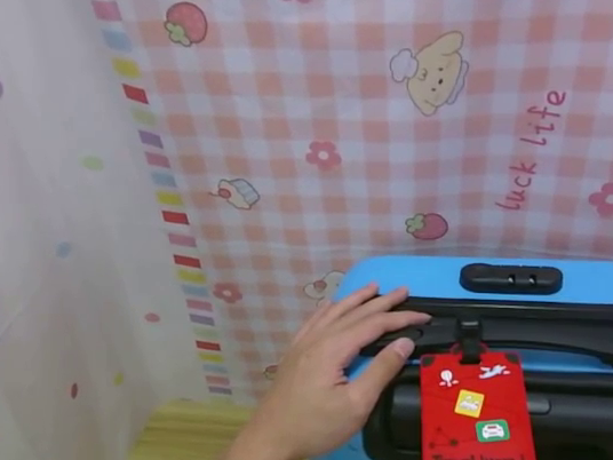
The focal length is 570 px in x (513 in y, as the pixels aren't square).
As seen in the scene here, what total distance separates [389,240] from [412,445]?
28.5cm

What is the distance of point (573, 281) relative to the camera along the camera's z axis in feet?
1.438

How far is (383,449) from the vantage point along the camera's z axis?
377 millimetres

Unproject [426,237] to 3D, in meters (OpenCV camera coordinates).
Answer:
(0.129, 0.008, 0.601)

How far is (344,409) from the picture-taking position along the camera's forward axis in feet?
1.146

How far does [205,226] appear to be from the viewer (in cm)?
66.0

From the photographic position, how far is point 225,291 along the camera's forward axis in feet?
2.351

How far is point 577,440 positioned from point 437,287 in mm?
166

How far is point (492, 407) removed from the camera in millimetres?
341

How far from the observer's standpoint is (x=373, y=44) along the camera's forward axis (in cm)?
47.4

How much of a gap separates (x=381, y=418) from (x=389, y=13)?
33.9 centimetres

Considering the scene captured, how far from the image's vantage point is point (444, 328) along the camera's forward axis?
1.284 feet

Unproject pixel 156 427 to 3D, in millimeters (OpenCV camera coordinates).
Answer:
(-215, 321, 865)

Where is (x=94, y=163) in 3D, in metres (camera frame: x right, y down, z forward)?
(-0.221, -0.077, 0.654)

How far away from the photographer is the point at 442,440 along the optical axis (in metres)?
0.334
